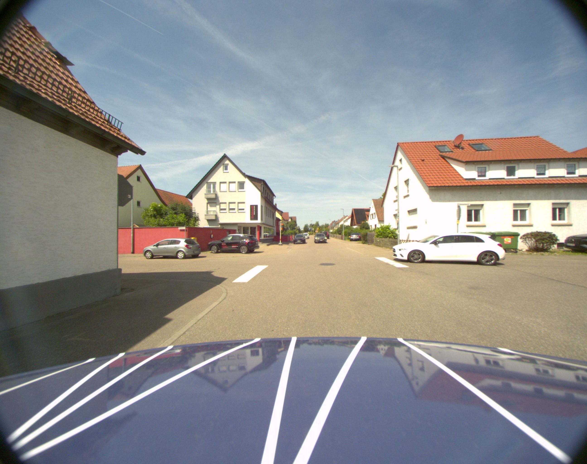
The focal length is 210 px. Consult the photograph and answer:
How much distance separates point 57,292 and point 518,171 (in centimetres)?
2266

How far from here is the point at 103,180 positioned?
190 inches

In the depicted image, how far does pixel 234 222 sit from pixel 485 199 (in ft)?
81.7

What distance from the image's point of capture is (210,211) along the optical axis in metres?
27.6

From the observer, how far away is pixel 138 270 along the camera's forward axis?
1031 centimetres

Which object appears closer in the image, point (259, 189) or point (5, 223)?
point (5, 223)

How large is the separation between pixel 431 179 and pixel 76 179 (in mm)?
17800

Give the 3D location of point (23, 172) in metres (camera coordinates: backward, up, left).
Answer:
(-3.44, 1.03, 4.52)

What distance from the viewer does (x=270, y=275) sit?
324 inches

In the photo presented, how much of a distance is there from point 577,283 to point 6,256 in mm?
13745

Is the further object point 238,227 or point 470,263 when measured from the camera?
point 238,227

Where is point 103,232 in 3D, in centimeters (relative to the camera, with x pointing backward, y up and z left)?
(-485, 5, 450)

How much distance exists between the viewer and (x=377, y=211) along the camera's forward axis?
45.9 metres

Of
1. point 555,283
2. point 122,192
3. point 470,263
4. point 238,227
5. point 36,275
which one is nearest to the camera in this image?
point 36,275

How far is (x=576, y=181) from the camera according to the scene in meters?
13.4

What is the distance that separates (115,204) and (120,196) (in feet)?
1.87

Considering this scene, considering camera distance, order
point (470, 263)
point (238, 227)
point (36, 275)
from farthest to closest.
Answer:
point (238, 227) > point (470, 263) > point (36, 275)

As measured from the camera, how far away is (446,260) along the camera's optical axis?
935cm

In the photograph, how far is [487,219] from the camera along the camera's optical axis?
14005mm

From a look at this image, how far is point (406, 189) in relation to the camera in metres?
18.2

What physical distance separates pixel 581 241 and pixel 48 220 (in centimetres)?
2194

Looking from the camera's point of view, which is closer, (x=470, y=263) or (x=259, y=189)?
(x=470, y=263)

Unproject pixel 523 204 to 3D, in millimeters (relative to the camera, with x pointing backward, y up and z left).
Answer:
(-13808, 1967, -15333)
